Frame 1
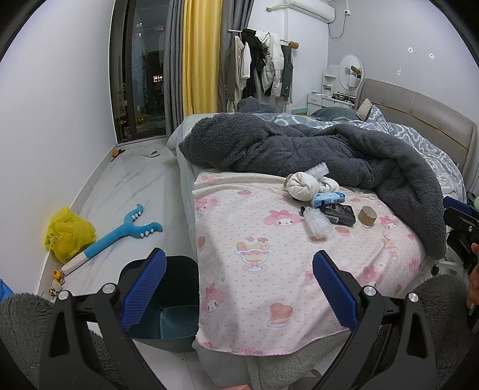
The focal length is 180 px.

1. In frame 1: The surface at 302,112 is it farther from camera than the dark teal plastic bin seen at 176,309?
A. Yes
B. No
A. Yes
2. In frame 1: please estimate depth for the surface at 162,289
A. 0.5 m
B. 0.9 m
A. 0.5 m
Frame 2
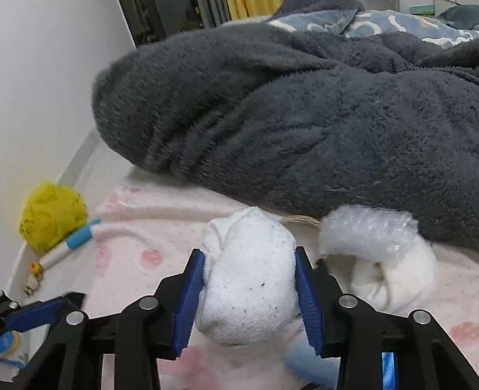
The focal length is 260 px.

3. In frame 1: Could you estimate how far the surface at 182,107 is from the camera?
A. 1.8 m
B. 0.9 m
A. 1.8 m
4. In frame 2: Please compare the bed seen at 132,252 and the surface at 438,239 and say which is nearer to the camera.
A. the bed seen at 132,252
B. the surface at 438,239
B. the surface at 438,239
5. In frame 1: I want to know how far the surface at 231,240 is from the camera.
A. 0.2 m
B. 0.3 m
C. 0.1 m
B. 0.3 m
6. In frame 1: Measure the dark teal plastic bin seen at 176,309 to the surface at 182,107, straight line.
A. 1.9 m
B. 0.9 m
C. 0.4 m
A. 1.9 m
